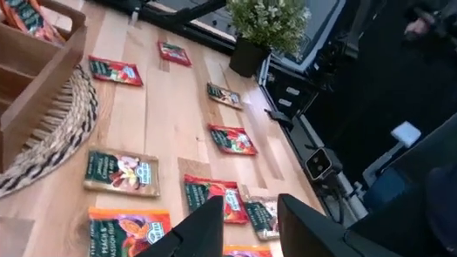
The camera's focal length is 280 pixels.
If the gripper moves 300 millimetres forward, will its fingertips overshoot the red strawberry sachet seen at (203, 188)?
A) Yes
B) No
A) Yes
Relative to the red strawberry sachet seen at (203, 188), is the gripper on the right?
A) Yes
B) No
A) Yes
